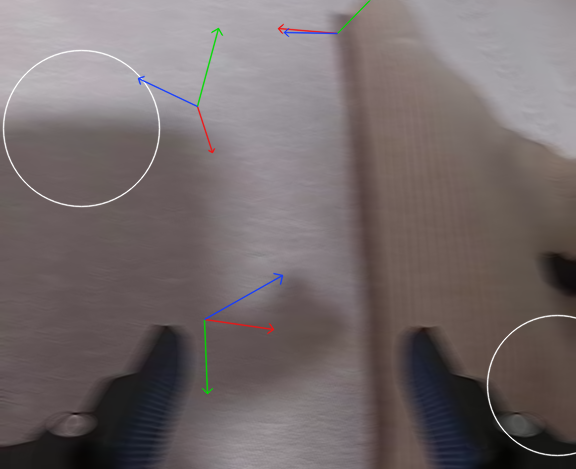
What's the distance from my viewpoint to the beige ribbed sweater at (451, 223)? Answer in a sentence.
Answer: From the viewpoint of this photo, the beige ribbed sweater at (451, 223) is 19.7 centimetres away.
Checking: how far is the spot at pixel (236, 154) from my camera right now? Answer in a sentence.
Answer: The camera sees the spot at pixel (236, 154) at a depth of 19.7 centimetres.
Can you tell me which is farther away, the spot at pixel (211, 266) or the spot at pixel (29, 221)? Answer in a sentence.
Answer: In terms of distance to the camera, between the spot at pixel (211, 266) and the spot at pixel (29, 221) the larger belongs to the spot at pixel (211, 266).
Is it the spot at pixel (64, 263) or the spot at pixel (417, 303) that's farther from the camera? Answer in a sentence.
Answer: As for the spot at pixel (64, 263) and the spot at pixel (417, 303), the farther away is the spot at pixel (417, 303).
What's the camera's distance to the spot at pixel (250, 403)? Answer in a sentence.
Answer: The camera sees the spot at pixel (250, 403) at a depth of 16.5 centimetres.
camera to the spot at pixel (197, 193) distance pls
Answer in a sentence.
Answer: In this image, the depth of the spot at pixel (197, 193) is roughly 18.2 centimetres.
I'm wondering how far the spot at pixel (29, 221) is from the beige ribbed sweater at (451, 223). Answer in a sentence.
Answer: Between the beige ribbed sweater at (451, 223) and the spot at pixel (29, 221), the distance is 17.4 centimetres.
